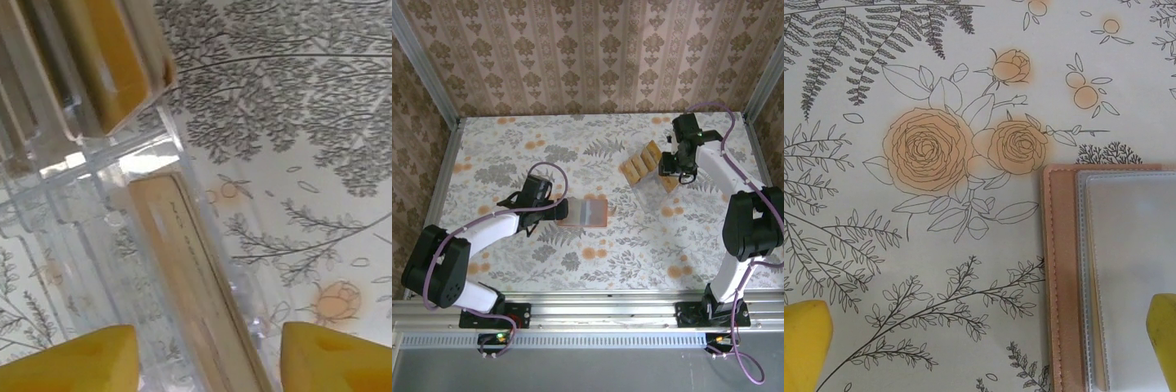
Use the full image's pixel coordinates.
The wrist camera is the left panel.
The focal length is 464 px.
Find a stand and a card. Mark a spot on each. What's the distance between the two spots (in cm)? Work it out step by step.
Stand: pixel (76, 198), depth ≈ 21.0 cm
Card: pixel (192, 300), depth ≈ 20.6 cm
Difference in the image plane ≈ 6.9 cm
Depth difference = 21.0 - 20.6 = 0.4 cm
Straight-line distance = sqrt(difference in the image plane^2 + depth difference^2) = sqrt(6.9^2 + 0.4^2) = 6.9 cm
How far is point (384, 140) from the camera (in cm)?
18.7
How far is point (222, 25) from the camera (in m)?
0.191
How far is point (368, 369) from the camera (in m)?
0.072
